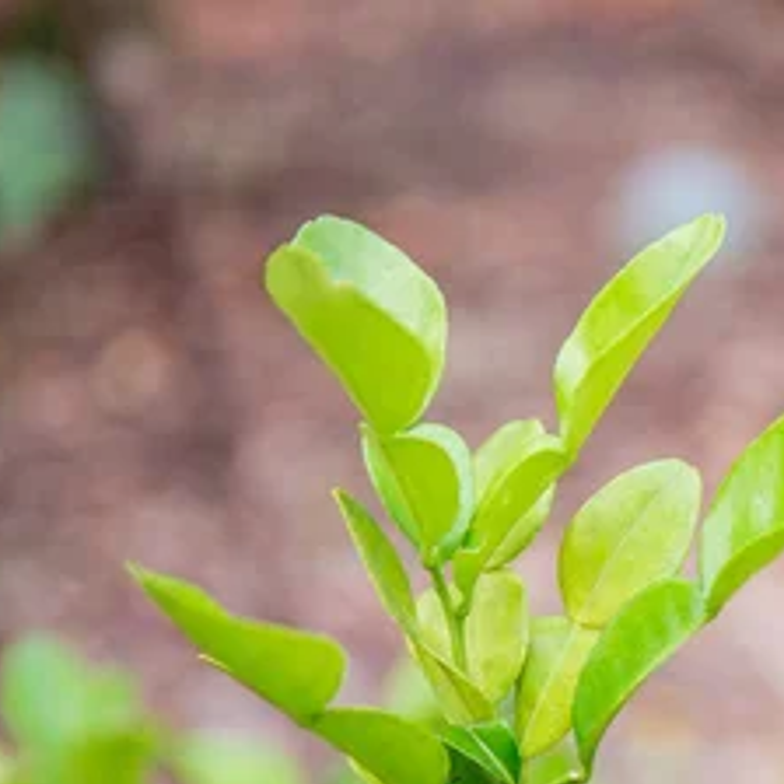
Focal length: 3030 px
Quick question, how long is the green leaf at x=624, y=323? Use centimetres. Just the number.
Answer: 5
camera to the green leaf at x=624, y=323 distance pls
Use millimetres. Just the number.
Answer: 510
